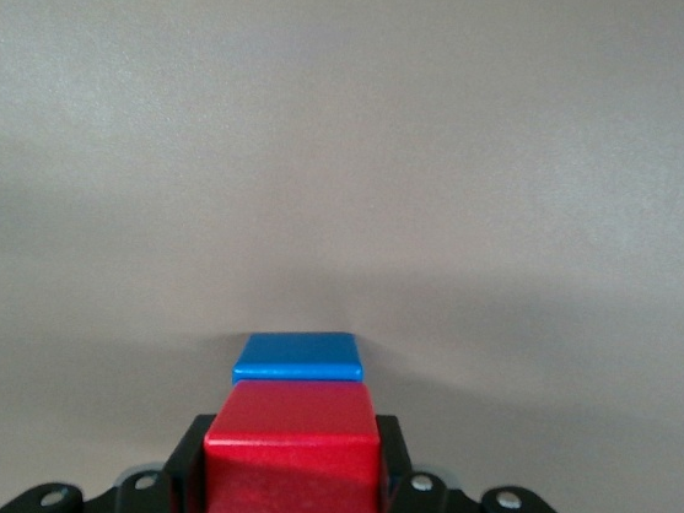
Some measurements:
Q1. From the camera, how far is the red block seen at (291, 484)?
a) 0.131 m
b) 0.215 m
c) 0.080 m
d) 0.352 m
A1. a

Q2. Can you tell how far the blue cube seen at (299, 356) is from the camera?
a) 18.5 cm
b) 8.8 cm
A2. a

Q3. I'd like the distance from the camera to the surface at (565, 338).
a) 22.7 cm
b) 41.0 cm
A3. a

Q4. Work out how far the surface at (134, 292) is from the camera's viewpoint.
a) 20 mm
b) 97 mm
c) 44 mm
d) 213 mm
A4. d

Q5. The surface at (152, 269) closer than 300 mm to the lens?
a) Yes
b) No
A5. a

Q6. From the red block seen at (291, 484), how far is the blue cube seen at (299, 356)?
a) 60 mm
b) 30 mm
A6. a

